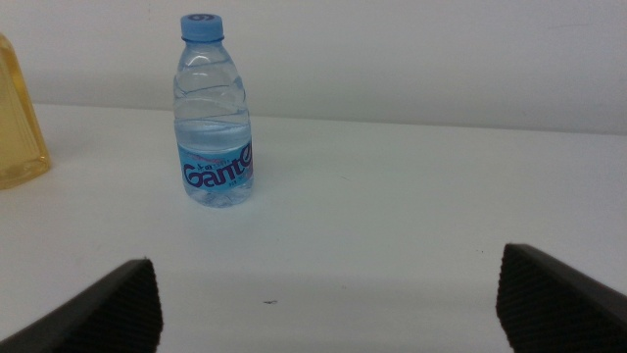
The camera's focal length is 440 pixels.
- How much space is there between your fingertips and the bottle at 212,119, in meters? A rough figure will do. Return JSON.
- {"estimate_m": 0.27}
